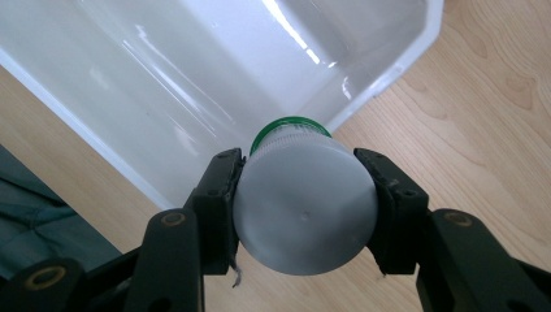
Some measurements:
Quick one: the spot at (121, 245) nearer the lens than the spot at (515, 100)?
Answer:
nope
Estimate how far the spot at (303, 298) lies from the grey bottle at pixel (306, 208) in the physical scene. If something is missing from the image, reply can't see it.
Answer:
distance from the grey bottle at pixel (306, 208) to the spot at (303, 298) is roughly 28.1 centimetres
